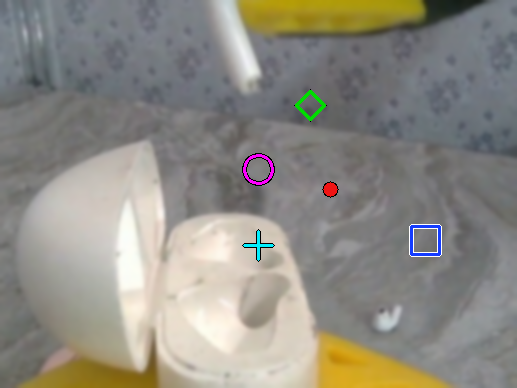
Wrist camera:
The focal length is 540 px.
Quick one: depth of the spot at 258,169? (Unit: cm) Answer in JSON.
{"result_cm": 57.7}
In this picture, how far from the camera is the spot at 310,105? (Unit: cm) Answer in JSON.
{"result_cm": 71.2}
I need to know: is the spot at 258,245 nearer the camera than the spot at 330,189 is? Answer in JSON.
{"result": true}
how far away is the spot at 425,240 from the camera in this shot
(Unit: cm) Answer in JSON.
{"result_cm": 49.1}
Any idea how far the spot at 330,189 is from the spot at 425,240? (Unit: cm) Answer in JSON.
{"result_cm": 10.7}
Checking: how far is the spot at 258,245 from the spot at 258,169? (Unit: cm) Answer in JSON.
{"result_cm": 50.9}
